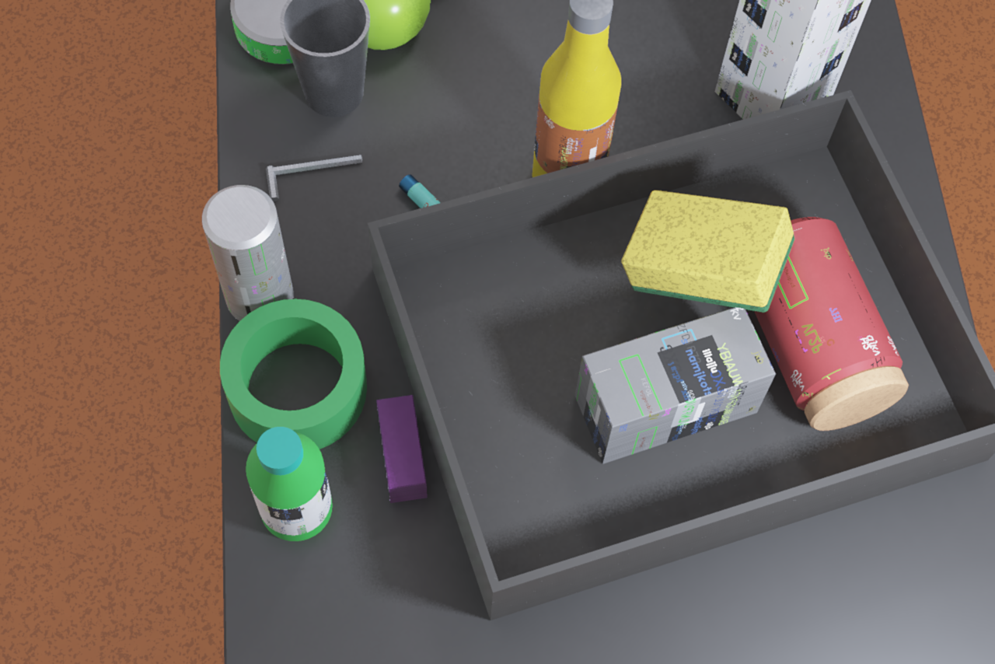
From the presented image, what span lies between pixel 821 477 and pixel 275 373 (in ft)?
1.391

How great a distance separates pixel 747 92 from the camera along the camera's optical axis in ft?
4.119

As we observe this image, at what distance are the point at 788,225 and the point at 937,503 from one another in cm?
23.9

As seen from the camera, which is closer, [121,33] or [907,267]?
[907,267]

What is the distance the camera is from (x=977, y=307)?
7.207ft

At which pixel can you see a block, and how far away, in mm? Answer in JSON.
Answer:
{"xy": [402, 449], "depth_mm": 1119}

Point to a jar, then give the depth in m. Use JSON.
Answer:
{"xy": [830, 333], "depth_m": 1.110}

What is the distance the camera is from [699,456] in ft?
3.786

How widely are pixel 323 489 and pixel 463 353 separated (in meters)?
0.175

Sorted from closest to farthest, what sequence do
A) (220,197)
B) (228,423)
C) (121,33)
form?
(220,197)
(228,423)
(121,33)

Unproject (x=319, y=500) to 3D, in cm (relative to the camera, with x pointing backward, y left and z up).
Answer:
(-107.5, 12.5, -11.9)

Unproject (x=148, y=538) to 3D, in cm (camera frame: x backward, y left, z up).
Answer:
(-201.8, 46.2, -27.3)

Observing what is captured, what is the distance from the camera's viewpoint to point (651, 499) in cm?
113.8

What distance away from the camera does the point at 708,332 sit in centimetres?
111.4

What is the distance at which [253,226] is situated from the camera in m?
1.079

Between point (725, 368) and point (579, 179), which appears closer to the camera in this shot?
point (725, 368)

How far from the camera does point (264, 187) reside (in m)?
1.247

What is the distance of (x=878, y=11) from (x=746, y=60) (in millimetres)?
185

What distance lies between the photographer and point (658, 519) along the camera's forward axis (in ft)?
3.713
